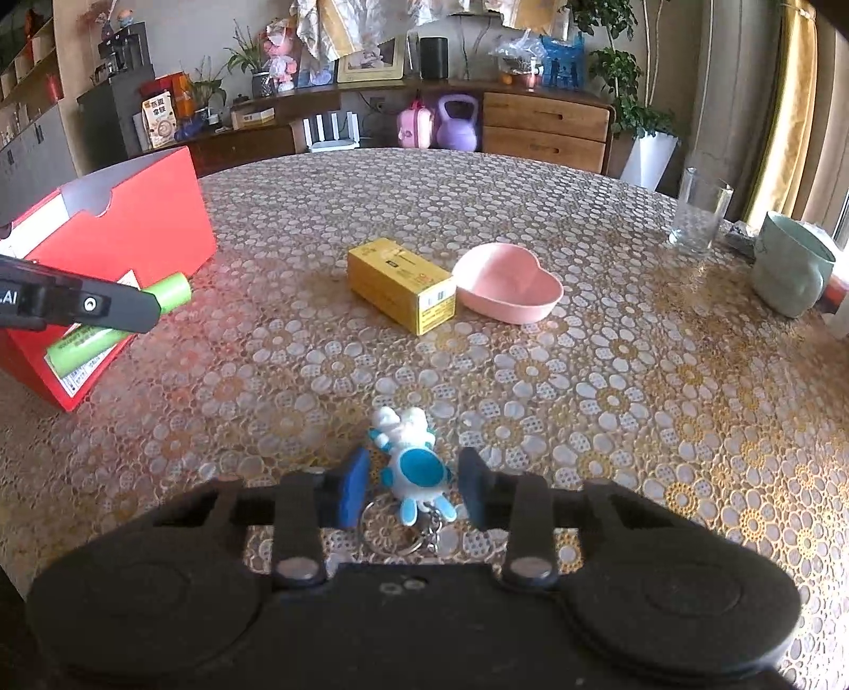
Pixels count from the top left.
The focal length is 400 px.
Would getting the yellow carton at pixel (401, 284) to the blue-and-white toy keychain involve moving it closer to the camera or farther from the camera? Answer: closer
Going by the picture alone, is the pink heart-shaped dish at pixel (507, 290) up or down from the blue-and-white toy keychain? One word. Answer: up
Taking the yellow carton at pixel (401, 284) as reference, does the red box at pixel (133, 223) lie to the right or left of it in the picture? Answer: left
